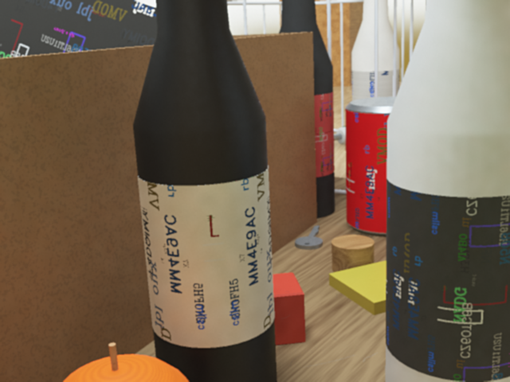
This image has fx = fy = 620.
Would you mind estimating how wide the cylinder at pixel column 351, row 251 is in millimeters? 30 mm
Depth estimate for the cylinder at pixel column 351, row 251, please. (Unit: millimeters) 443 mm
